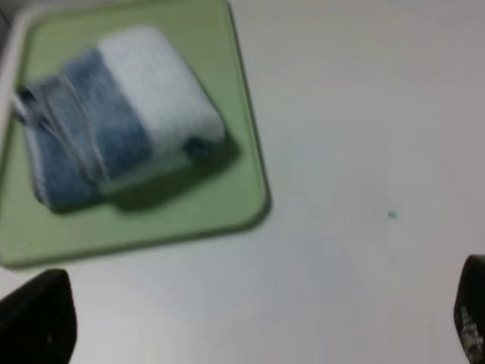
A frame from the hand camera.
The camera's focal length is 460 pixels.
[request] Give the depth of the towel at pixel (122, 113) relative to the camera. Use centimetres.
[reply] 40.0 cm
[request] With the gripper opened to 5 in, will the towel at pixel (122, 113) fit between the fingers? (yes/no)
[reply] No
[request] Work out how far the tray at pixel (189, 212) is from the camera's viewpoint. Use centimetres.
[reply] 42.5 cm
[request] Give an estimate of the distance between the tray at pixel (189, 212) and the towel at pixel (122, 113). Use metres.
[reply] 0.106 m
